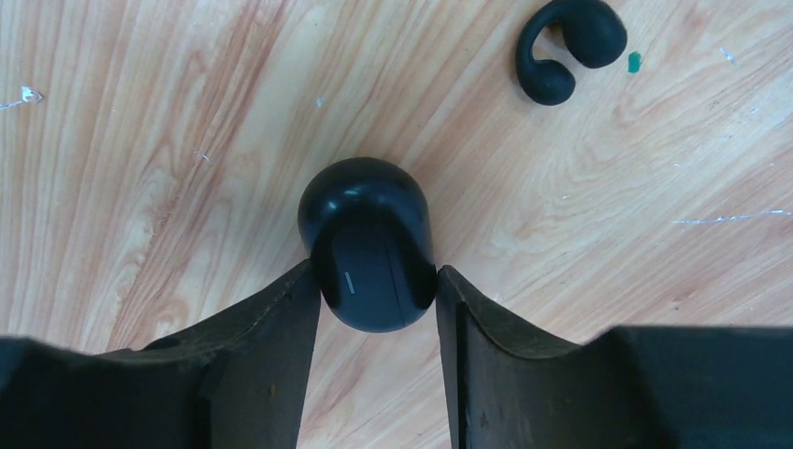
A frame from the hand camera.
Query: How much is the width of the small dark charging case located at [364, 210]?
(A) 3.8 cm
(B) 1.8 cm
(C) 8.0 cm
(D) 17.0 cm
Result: (A) 3.8 cm
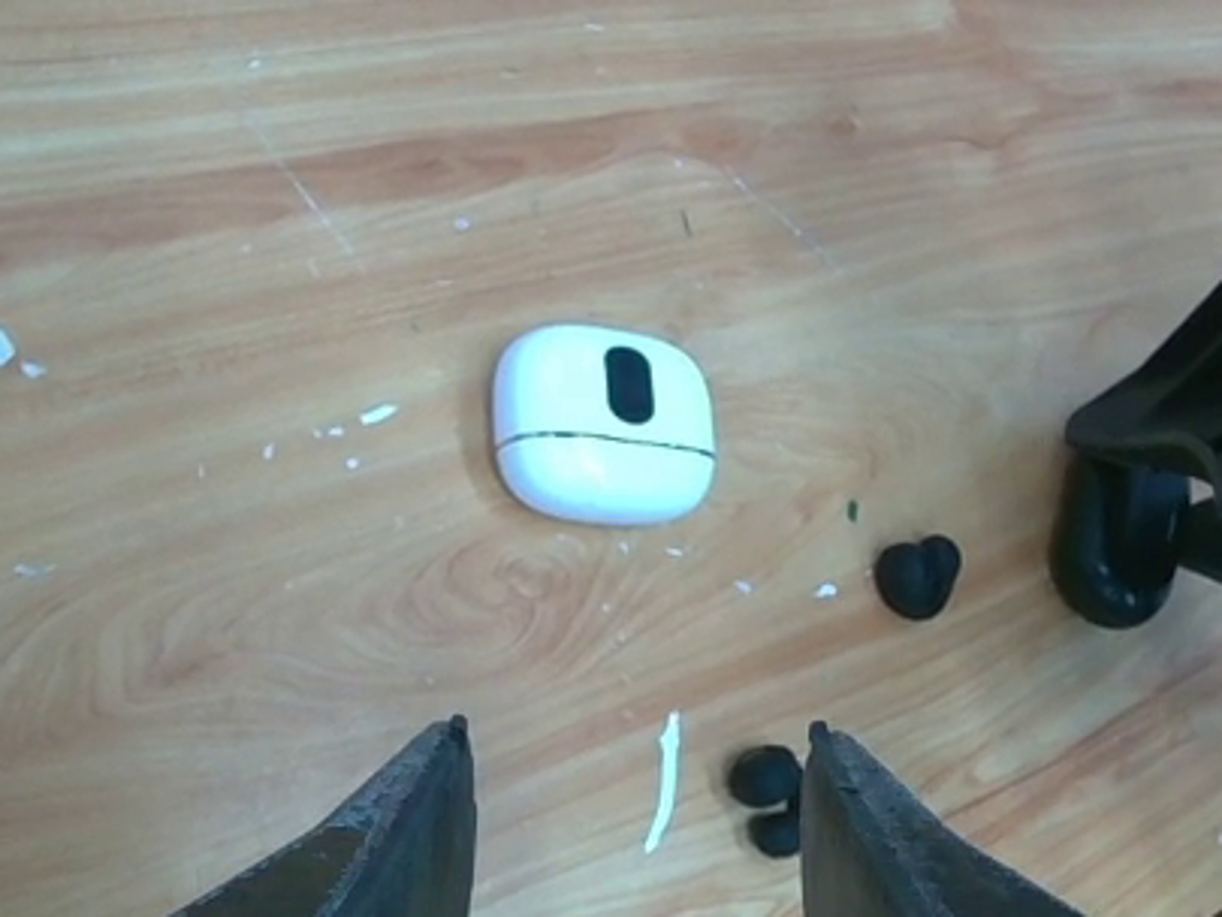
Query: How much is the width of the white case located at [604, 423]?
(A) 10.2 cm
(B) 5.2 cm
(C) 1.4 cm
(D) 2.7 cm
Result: (B) 5.2 cm
